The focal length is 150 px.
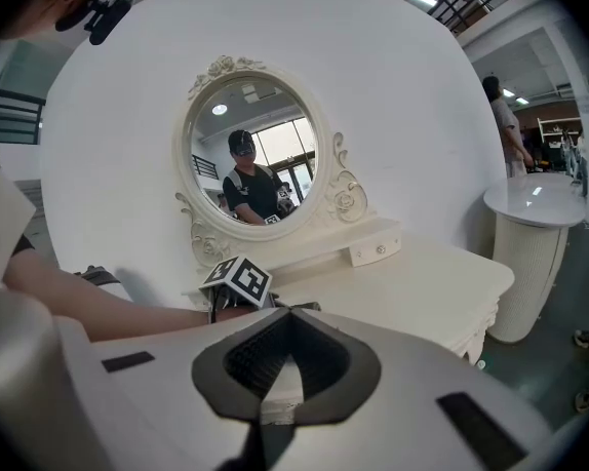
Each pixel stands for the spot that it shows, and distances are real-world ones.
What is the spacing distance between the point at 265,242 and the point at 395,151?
1.918ft

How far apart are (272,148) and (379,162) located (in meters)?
0.38

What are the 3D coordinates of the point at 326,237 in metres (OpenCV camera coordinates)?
(0.110, 0.007, 0.524)

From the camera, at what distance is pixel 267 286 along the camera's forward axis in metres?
0.23

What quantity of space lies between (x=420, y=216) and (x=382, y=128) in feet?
1.22

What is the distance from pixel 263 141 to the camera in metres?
0.49

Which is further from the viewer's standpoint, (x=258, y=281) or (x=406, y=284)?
(x=406, y=284)

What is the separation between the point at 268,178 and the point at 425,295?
1.815ft

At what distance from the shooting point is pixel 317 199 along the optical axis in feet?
1.64

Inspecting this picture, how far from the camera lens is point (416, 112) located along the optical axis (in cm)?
43.9

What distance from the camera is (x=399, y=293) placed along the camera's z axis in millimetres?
292

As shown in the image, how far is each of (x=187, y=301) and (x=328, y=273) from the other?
1.938 feet

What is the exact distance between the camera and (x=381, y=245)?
1.373ft

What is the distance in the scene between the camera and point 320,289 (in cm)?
40.8

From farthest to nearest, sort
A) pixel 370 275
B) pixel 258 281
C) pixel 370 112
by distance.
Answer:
pixel 370 112 → pixel 370 275 → pixel 258 281

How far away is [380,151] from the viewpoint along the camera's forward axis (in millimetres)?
474

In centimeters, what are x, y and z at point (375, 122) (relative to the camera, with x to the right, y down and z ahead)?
(29.0, -40.2, 44.9)

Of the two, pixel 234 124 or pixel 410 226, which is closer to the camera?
pixel 234 124

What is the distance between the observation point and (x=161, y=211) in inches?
20.33

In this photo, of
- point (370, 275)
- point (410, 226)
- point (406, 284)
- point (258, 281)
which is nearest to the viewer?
point (258, 281)

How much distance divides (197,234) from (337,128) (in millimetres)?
613

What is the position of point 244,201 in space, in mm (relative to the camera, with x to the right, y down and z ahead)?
(-176, -120, 527)

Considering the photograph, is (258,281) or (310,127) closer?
(258,281)
